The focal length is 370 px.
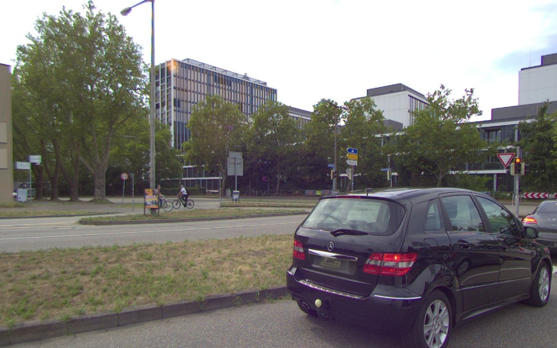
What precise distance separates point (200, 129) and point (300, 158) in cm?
1917

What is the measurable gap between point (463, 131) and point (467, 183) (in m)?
7.25

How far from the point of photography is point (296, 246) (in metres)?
4.21

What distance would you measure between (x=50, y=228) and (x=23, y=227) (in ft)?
2.80

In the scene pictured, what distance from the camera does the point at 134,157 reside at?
71765 millimetres

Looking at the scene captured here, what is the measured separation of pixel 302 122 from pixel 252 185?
57.7 ft

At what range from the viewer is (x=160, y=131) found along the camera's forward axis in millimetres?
79588

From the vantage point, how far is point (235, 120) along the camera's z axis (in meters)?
65.6

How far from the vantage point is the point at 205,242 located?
7771mm

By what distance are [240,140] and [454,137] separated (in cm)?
3350

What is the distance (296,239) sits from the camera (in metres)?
4.27

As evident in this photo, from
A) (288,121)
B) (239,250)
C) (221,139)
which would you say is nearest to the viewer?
(239,250)

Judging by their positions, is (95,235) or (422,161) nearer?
(95,235)

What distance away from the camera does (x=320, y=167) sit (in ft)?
171

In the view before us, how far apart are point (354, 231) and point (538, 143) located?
43.4 meters

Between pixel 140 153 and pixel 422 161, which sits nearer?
pixel 422 161

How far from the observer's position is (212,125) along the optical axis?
6419 cm

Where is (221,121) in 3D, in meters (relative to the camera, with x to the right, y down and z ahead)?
(-10.38, -9.16, 67.79)

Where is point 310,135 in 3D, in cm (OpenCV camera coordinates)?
(425, -485, 4861)

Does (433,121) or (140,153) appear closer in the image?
(433,121)

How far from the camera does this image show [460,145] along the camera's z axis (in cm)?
3981

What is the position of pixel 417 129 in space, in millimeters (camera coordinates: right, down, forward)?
(15731, -4818, 41680)

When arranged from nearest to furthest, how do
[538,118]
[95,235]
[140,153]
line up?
1. [95,235]
2. [538,118]
3. [140,153]
